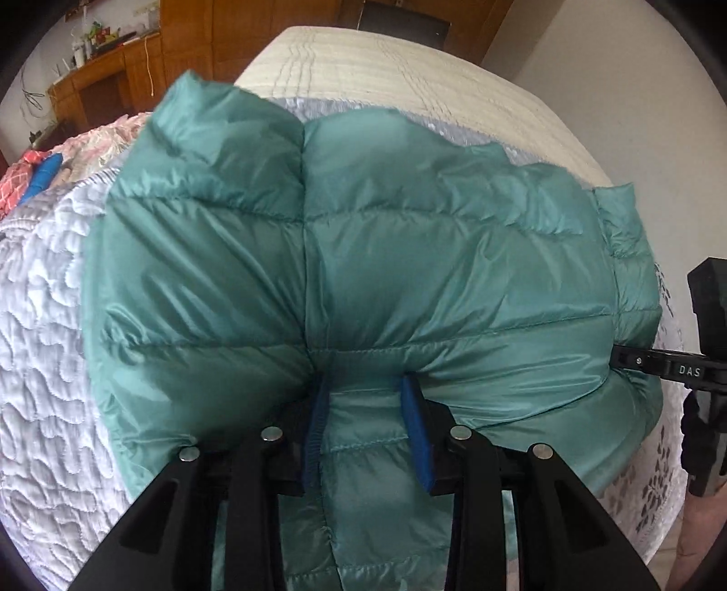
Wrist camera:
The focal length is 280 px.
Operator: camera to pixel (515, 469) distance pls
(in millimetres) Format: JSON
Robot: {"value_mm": 66}
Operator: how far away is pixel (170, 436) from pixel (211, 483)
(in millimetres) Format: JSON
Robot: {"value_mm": 21}
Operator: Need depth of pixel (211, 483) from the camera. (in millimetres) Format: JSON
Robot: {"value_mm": 64}
